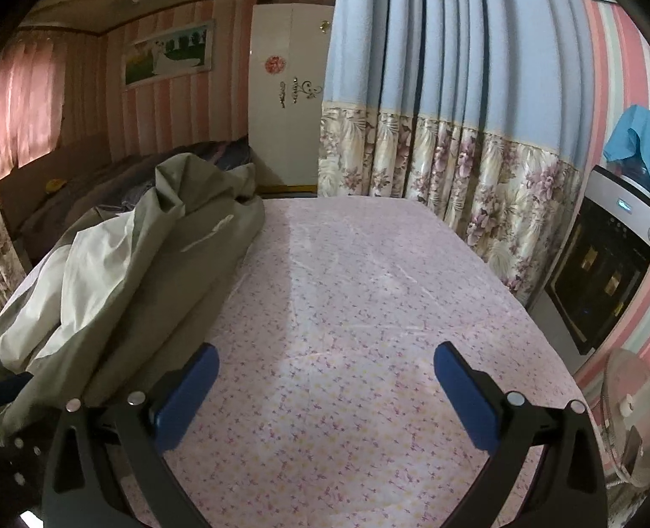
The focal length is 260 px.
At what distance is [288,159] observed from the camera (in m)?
2.57

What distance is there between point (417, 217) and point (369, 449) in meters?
0.49

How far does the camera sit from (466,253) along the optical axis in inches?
17.13

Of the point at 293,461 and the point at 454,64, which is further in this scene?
the point at 454,64

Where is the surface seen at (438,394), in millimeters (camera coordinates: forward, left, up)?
(209, -108, -123)

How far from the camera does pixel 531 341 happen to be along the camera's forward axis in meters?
0.25

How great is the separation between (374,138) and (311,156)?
85.46 inches

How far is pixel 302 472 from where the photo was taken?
6.03 inches

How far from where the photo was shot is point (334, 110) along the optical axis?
577 millimetres

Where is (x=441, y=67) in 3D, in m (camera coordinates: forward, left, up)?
(0.464, -0.288, 0.491)

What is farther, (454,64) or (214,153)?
(214,153)

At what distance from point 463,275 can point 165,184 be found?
1.529 feet

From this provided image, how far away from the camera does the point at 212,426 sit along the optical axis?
17.9 cm

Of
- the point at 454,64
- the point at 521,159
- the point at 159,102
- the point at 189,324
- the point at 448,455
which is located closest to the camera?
the point at 448,455

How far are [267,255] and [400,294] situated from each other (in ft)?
0.69

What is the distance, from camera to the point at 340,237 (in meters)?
0.46

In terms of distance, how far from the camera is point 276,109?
2259mm

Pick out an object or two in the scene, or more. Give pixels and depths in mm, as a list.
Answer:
- white wardrobe [291, 94]: 2189 mm
